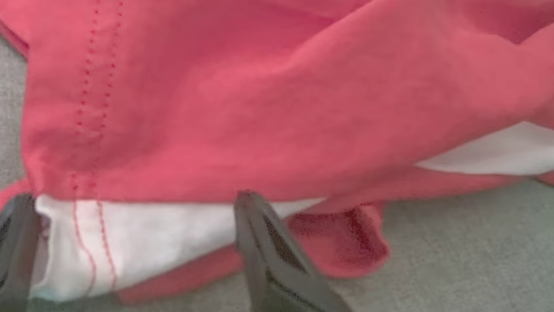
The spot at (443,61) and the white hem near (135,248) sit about 102 millimetres from each other.
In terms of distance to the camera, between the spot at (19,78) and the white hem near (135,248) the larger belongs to the spot at (19,78).
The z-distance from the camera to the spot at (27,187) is 103 millimetres.
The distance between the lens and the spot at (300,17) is 138 millimetres.
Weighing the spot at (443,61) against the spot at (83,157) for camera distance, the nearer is the spot at (83,157).
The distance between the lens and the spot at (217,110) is 122 millimetres.
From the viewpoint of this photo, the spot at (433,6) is 160 millimetres away.
